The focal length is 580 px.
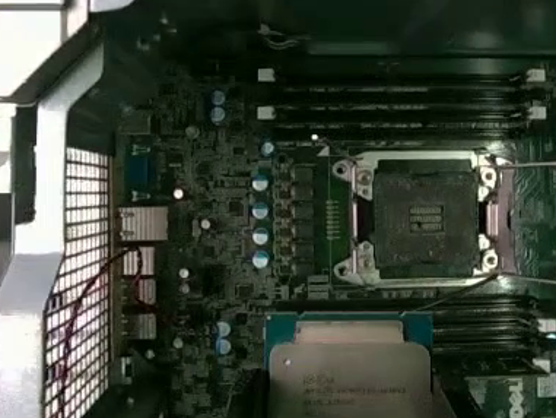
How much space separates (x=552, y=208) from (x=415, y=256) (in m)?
0.085

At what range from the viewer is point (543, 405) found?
0.324 m

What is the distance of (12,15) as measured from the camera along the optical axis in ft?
0.564

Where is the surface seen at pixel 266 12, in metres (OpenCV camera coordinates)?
(-0.005, -0.081, 0.234)

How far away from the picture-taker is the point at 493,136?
0.317m

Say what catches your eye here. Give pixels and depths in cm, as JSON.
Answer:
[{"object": "socket", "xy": [412, 224], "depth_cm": 31.9}, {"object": "CPU", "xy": [349, 399], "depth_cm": 15.3}]

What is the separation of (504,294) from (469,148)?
8.4 cm

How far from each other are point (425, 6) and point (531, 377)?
0.667 feet

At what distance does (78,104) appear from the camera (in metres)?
0.189

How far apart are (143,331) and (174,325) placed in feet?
0.062

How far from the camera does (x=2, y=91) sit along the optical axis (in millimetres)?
174

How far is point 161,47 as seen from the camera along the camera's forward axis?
0.275 metres

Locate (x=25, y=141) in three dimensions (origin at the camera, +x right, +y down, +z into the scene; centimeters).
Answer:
(-8.0, -2.2, 18.7)

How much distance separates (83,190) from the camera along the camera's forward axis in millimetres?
247

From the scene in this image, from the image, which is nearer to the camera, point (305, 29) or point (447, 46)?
point (305, 29)

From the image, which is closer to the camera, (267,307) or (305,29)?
(305,29)

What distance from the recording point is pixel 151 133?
0.319 metres
